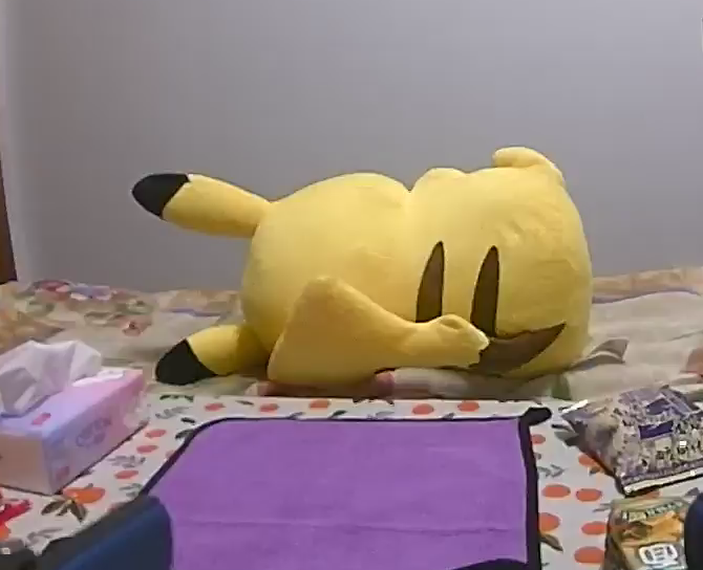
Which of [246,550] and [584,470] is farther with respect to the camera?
[584,470]

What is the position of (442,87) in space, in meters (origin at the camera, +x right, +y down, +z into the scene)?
(0.214, -0.481, 1.835)

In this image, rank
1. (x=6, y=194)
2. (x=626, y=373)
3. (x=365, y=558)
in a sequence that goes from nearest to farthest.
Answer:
(x=365, y=558) → (x=626, y=373) → (x=6, y=194)

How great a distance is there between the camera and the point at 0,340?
99.1 centimetres

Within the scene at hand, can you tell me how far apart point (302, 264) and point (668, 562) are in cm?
53.0

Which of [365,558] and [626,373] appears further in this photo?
[626,373]

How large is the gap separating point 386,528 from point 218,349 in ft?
1.50

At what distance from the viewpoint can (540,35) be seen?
175.2 cm

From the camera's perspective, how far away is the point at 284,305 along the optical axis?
0.82 meters

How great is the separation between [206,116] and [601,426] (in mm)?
1609

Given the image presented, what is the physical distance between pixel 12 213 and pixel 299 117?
948 mm

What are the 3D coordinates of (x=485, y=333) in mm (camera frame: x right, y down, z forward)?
(137, 50, 787)

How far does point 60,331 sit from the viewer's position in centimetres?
105.5

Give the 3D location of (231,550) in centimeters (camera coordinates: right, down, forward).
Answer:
(-8.1, 17.3, 48.6)

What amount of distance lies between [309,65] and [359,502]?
152.8cm

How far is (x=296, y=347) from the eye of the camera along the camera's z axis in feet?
2.57

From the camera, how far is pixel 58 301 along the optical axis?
1.17 metres

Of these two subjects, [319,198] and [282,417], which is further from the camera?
[319,198]

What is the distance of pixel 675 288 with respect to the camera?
3.427 feet

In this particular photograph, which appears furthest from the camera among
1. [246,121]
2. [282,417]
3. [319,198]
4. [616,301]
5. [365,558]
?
[246,121]

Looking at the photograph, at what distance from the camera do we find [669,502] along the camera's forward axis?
1.395 feet

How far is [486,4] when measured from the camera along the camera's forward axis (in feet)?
5.79

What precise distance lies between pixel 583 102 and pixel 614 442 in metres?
1.38
